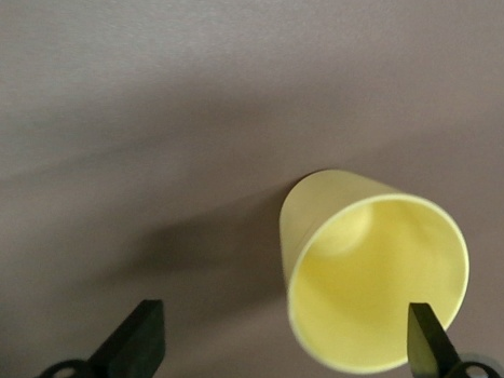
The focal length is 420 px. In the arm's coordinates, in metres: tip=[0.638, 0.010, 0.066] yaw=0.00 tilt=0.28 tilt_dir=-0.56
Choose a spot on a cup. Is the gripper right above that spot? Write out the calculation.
Cup: at (369, 248)
Going straight down, the gripper lands at: (287, 309)
Offset right in the image ≈ 0.059 m
Offset up in the image ≈ -0.012 m (measured in the arm's xy plane; from this camera angle, the point appears above the landing spot)
Image right, in the arm's axes = (cos(yaw), sin(yaw)) = (cos(0.00), sin(0.00)) = (1.000, 0.000)
Image up, in the arm's axes = (-sin(yaw), cos(yaw)) = (0.000, 1.000)
Move = offset right · image right + offset up · image up = 0.059 · (1.000, 0.000) + (-0.012) · (0.000, 1.000) = (0.059, -0.012) m
New position = tip + move = (0.638, 0.010) + (0.059, -0.012) = (0.697, -0.002) m
Distance to move = √(0.059² + (-0.012)²) = 0.060 m
Lined up (within 0.02 m)? 0.060 ≥ 0.02, so no
